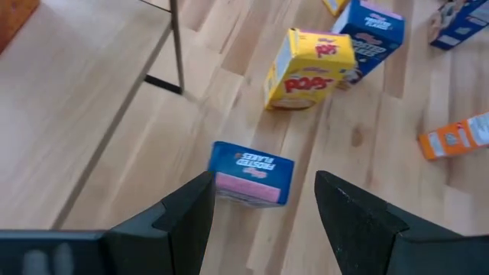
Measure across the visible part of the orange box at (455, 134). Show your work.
Actual size ≈ 4.3 cm
Edge pixels: (452, 123), (462, 153)
Size in the image = √((462 - 452)² + (153 - 123)²) = 32 px
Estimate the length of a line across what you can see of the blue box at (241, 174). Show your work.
Actual size ≈ 6.9 cm
Edge pixels: (209, 165), (288, 187)
Size in the image = √((288 - 209)² + (187 - 165)²) = 82 px
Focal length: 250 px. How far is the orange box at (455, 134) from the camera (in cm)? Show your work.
Depth = focal length × actual size / size in the image = 250 × 4.3 / 32 = 33.6 cm
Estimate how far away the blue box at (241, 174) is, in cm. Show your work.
Depth = focal length × actual size / size in the image = 250 × 6.9 / 82 = 21.0 cm
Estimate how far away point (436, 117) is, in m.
0.423
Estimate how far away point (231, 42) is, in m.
0.394
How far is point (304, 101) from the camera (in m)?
0.347
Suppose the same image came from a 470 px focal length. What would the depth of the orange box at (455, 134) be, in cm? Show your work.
Depth = focal length × actual size / size in the image = 470 × 4.3 / 32 = 63.2 cm
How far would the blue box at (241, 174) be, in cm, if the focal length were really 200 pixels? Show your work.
Depth = focal length × actual size / size in the image = 200 × 6.9 / 82 = 16.8 cm
